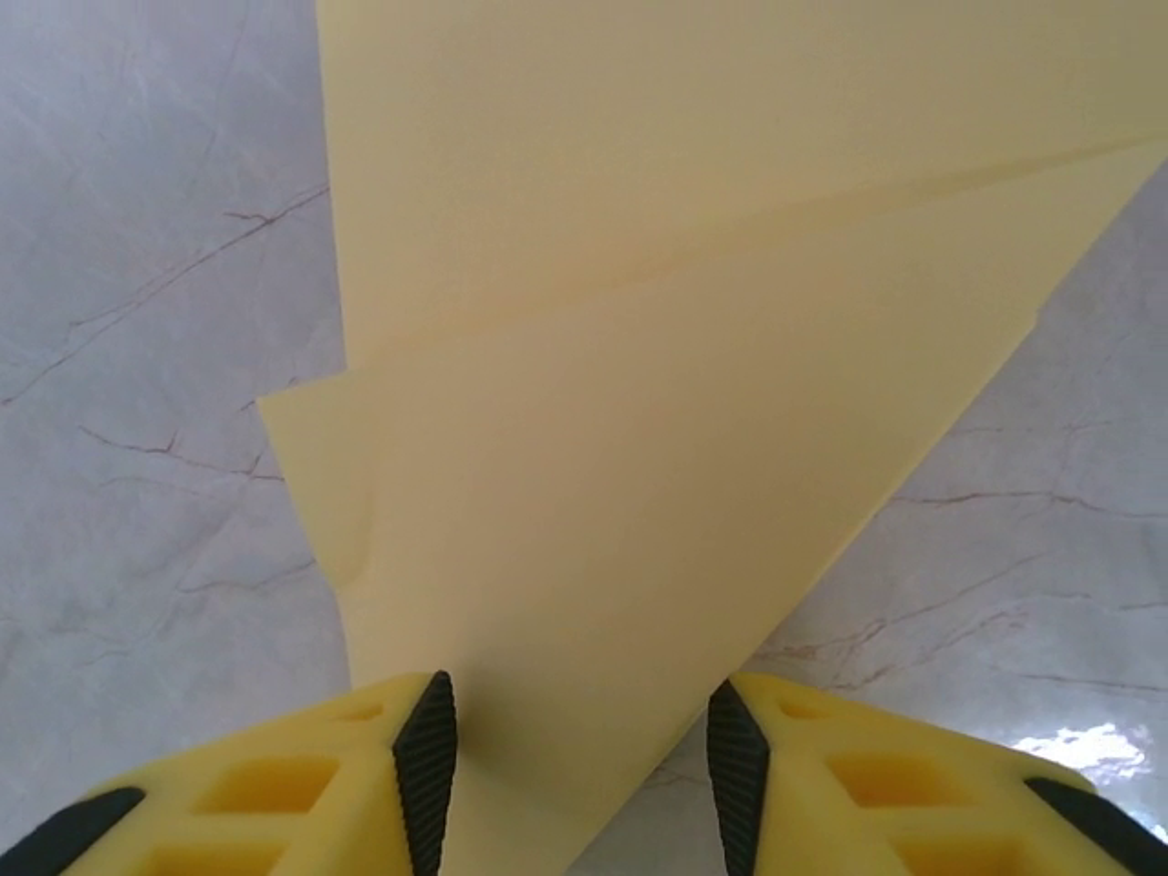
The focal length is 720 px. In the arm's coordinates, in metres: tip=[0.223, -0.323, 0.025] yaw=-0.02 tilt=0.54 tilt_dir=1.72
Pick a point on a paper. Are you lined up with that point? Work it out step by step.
Paper: pixel (639, 457)
Going straight down, the gripper lands at: (585, 695)
Offset right in the picture ≈ 0.008 m
Offset up in the picture ≈ 0.033 m
Picture right, in the arm's axes = (cos(yaw), sin(yaw)) = (cos(-0.02), sin(-0.02)) = (1.000, -0.020)
Picture up, in the arm's axes = (-sin(yaw), cos(yaw)) = (0.020, 1.000)
Move = offset right * picture right + offset up * picture up = 0.008 * (1.000, -0.020) + 0.033 * (0.020, 1.000) = (0.009, 0.033) m
New position = tip + move = (0.223, -0.323) + (0.009, 0.033) = (0.232, -0.290) m
Length of the move = sqrt(0.009^2 + 0.033^2) = 0.034 m
Lined up (within 0.02 m)? 0.034 >= 0.02, so no
